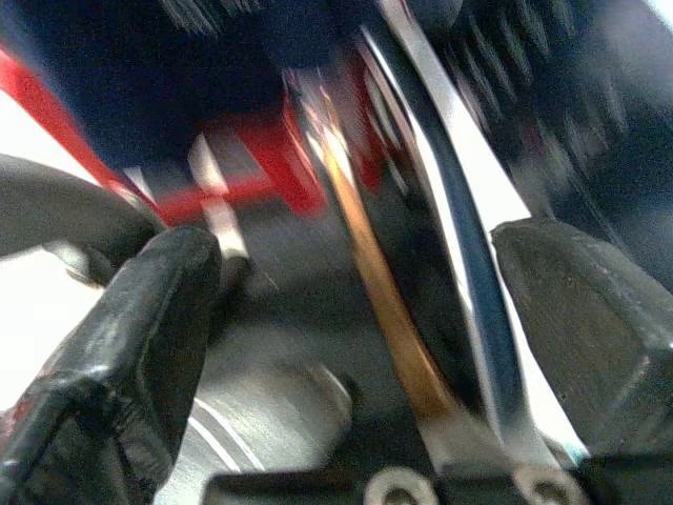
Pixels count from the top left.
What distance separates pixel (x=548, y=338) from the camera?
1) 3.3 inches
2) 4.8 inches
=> 1
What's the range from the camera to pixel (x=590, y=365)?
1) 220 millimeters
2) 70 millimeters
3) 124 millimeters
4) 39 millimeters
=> 2
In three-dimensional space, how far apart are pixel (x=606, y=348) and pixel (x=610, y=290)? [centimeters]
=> 0.9 centimeters
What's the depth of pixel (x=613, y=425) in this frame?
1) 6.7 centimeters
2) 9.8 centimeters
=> 1
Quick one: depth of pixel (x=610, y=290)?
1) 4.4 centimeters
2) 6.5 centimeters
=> 2
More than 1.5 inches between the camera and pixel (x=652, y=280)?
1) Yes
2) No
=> 1
